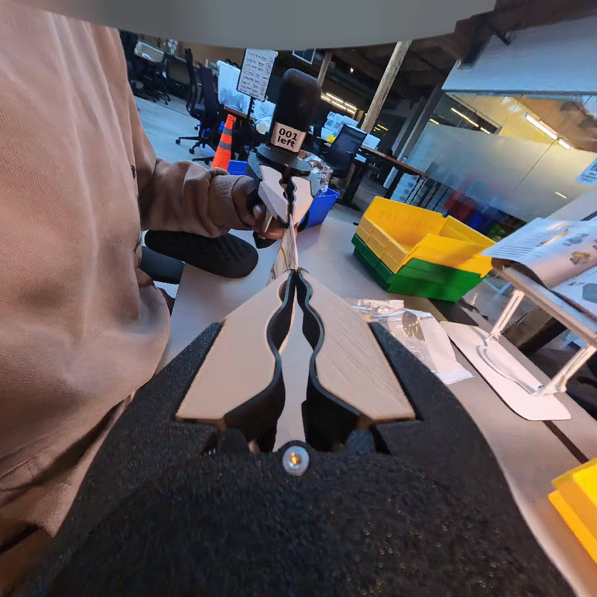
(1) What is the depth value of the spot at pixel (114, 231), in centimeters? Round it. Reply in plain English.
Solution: Looking through the camera, the spot at pixel (114, 231) is about 21 centimeters away.
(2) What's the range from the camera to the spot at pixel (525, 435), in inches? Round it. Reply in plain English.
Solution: Along the camera's viewing axis, the spot at pixel (525, 435) is 15 inches out.
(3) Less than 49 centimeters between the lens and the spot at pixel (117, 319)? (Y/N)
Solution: Y
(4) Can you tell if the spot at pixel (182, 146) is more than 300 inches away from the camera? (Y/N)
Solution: N
